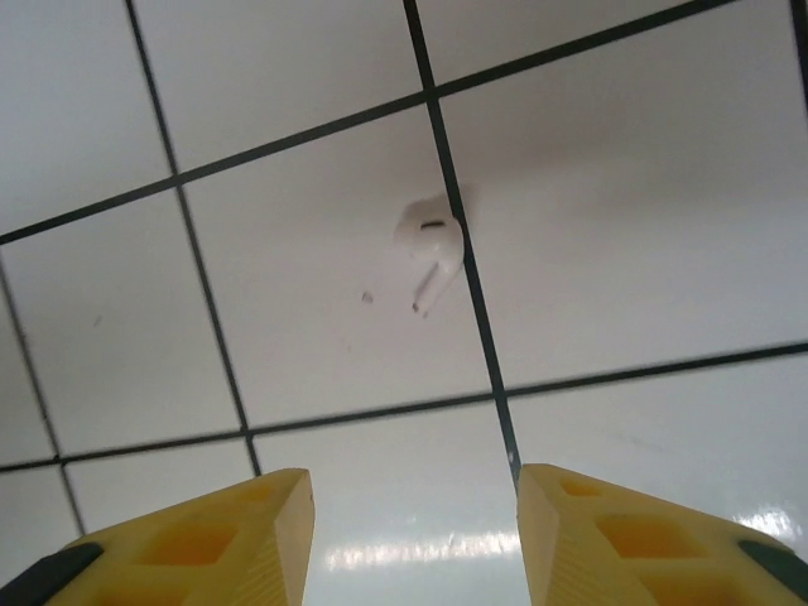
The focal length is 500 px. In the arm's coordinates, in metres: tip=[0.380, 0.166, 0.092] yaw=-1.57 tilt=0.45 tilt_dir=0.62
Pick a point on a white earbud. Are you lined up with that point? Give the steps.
White earbud: at (427, 230)
Where the gripper would land: (475, 386)
Error right in the image ≈ -0.015 m
Error up in the image ≈ 0.052 m
Image right, in the arm's axes = (cos(yaw), sin(yaw)) = (cos(-1.57), sin(-1.57)) = (0.001, -1.000)
Image up, in the arm's axes = (-sin(yaw), cos(yaw)) = (1.000, 0.001)
Move = error right × image right + error up × image up = -0.015 × (0.001, -1.000) + 0.052 × (1.000, 0.001) = (0.052, 0.015) m
Target = tip + move = (0.380, 0.166) + (0.052, 0.015) = (0.432, 0.181) m
Length of the move = √(0.052² + 0.015²) = 0.054 m
Lined up (within 0.02 m)? 0.054 ≥ 0.02, so no
